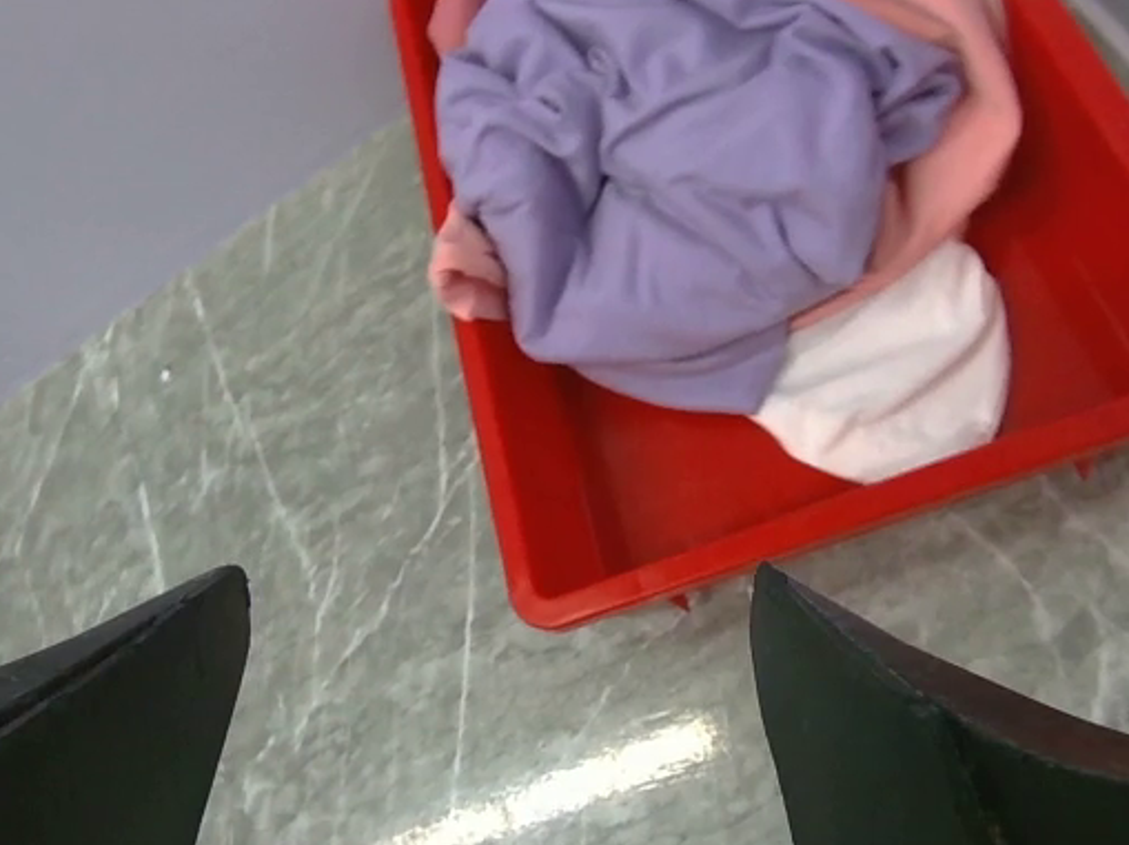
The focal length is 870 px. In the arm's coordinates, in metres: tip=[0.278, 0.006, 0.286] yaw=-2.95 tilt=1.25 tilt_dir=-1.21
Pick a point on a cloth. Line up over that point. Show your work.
Cloth: pixel (673, 129)
Spot straight below the gripper: (820, 708)
Offset right in the image: about -0.017 m
Offset up in the image: about 0.242 m
Image right, in the arm's axes = (cos(yaw), sin(yaw)) = (cos(-2.95), sin(-2.95)) = (-0.982, -0.190)
Image up, in the arm's axes = (-sin(yaw), cos(yaw)) = (0.190, -0.982)
Move = offset right * image right + offset up * image up = -0.017 * (-0.982, -0.190) + 0.242 * (0.190, -0.982) = (0.063, -0.234) m
New position = tip + move = (0.278, 0.006) + (0.063, -0.234) = (0.341, -0.228) m
Distance to move = sqrt(0.063^2 + (-0.234)^2) = 0.242 m
Lined up already (within 0.02 m)? 0.242 >= 0.02, so no
